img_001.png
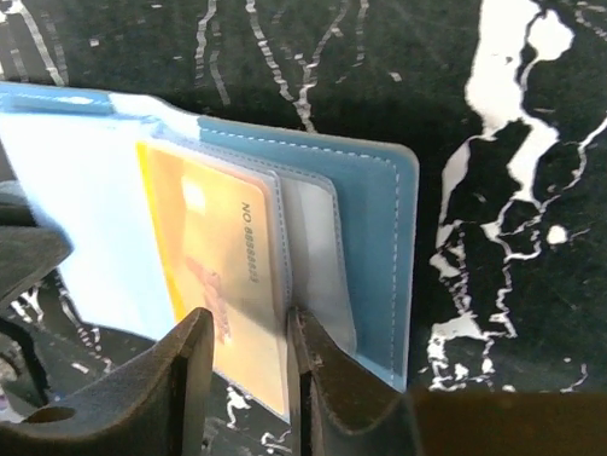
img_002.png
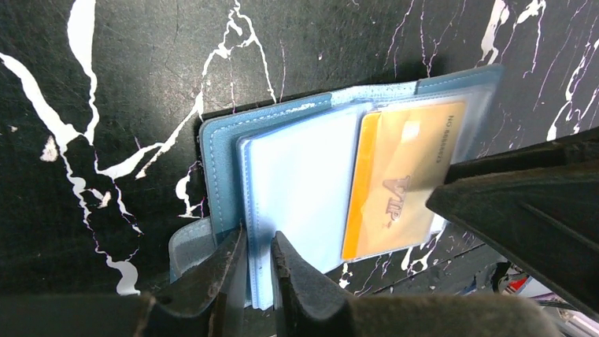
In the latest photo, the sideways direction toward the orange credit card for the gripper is right.
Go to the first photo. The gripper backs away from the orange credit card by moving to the right.
